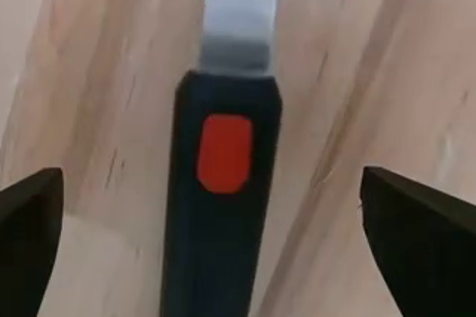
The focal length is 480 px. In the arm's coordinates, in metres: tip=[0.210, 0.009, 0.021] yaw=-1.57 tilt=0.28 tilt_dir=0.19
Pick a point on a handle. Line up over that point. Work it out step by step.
Handle: pixel (229, 107)
Where the gripper would land: (215, 187)
Gap right in the picture ~ 0.003 m
Gap up in the picture ~ 0.019 m
Picture right, in the arm's axes = (cos(yaw), sin(yaw)) = (cos(-1.57), sin(-1.57)) = (0.001, -1.000)
Picture up, in the arm's axes = (-sin(yaw), cos(yaw)) = (1.000, 0.001)
Move = gap right * picture right + gap up * picture up = 0.003 * (0.001, -1.000) + 0.019 * (1.000, 0.001) = (0.019, -0.003) m
Target = tip + move = (0.210, 0.009) + (0.019, -0.003) = (0.229, 0.006) m
Length of the move = sqrt(0.019**2 + (-0.003)**2) = 0.019 m
Lined up before the move (within 0.02 m)? 0.019 < 0.02, so yes
